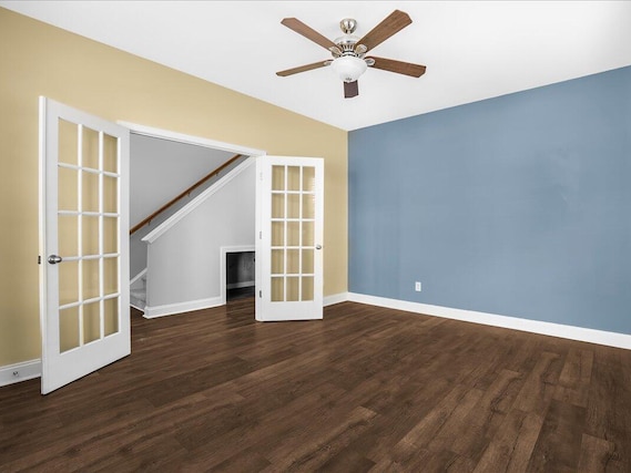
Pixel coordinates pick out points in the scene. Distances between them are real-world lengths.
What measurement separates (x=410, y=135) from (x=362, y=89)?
1190mm

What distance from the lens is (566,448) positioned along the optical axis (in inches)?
65.2

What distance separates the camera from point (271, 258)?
4170 mm

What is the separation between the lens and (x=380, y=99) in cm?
389

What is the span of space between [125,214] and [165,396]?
5.14 ft

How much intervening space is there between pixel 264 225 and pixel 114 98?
1.89 m

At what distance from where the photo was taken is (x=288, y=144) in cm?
442

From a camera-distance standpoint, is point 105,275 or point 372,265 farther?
point 372,265

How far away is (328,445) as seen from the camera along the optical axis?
1.72 m

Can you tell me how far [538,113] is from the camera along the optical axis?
346cm

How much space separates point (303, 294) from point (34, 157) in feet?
9.62

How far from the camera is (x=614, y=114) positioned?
304cm

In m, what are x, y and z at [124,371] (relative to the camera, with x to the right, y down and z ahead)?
(-1.47, 1.05, 2.69)

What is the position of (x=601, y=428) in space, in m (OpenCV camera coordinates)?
(1.59, 1.07, 1.81)

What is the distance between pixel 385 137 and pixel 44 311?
13.7 ft

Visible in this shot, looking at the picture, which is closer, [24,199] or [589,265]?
[24,199]

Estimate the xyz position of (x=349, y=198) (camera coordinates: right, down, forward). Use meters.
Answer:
(0.54, -0.58, 5.22)

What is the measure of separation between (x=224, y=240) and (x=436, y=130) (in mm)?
3308

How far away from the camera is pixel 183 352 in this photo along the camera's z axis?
308 centimetres

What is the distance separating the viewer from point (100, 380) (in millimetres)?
2537

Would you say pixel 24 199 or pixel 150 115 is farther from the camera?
pixel 150 115

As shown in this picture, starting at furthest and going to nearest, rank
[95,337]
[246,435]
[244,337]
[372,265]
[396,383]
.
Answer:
[372,265], [244,337], [95,337], [396,383], [246,435]

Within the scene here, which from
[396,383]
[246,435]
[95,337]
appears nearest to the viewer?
[246,435]
